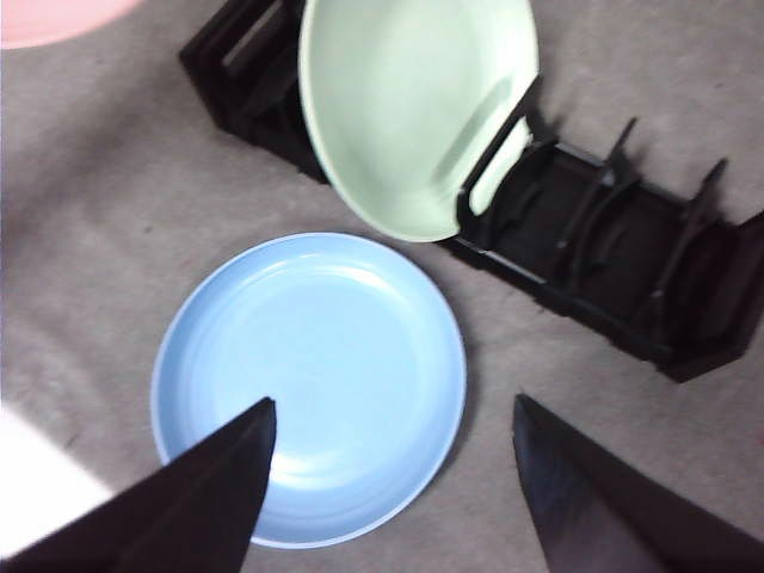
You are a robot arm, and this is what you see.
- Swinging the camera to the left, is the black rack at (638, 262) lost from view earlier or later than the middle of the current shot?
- earlier
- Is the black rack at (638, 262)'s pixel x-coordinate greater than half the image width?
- yes
